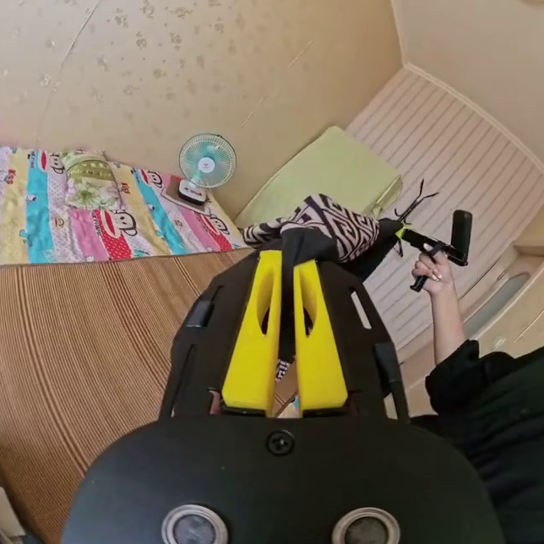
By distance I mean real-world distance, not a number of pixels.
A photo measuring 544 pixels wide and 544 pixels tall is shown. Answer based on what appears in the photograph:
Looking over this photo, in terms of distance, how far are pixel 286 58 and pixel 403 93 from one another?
1664 mm

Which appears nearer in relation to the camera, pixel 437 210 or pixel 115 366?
pixel 115 366

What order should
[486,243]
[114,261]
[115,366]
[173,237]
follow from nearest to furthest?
1. [115,366]
2. [114,261]
3. [173,237]
4. [486,243]

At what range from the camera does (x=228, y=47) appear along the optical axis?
108.1cm

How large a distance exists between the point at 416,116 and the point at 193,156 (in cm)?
243.0

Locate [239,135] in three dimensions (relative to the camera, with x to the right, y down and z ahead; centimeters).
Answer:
(-28.9, -112.2, 177.8)

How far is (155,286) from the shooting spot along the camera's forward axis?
0.990m

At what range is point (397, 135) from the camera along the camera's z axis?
2182mm

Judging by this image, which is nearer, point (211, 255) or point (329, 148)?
point (211, 255)

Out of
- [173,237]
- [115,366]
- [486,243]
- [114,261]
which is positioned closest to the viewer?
[115,366]

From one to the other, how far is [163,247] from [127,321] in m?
0.483

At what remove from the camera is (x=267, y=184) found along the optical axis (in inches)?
100.40

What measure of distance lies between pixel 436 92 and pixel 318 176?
5.929ft

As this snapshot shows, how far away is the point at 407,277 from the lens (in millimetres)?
2399

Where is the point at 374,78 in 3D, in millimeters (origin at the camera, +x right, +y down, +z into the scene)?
(1075, -2094, 1890)

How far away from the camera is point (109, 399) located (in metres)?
0.574

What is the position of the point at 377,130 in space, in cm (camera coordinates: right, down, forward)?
(119.8, -163.5, 228.5)

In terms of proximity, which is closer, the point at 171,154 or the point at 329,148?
the point at 171,154

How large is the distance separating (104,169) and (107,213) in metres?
0.301

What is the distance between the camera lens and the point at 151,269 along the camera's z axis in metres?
1.036

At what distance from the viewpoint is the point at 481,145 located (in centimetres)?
168.4

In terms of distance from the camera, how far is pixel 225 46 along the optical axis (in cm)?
106.6

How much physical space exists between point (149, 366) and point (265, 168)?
2.116 m
